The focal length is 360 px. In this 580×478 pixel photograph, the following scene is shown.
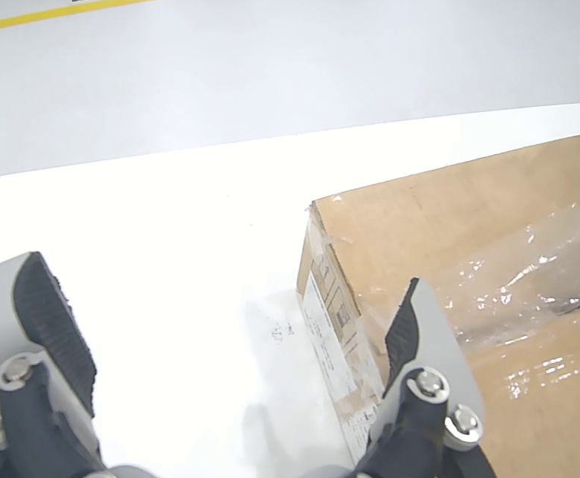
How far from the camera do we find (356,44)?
169.4cm

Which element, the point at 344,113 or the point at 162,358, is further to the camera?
the point at 344,113

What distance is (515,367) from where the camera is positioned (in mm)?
207

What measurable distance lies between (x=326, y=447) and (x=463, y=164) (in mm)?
272

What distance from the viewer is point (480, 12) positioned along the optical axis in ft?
6.204

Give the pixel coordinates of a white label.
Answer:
[333, 344]

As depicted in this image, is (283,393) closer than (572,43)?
Yes

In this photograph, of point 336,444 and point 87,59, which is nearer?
point 336,444

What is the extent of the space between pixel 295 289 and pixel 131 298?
0.188m

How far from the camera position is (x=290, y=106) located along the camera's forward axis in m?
1.463

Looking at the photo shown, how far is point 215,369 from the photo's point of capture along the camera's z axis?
1.161 feet

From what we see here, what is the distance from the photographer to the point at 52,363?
0.075 meters

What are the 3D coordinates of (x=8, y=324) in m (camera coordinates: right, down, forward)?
(-0.068, 0.020, 0.074)

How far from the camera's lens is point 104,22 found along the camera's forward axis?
1.687m

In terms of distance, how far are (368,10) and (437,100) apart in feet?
2.216

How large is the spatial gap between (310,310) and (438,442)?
0.282m

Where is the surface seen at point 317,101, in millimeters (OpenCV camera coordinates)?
(107, -551, 1490)

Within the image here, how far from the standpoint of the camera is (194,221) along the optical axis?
1.450 feet
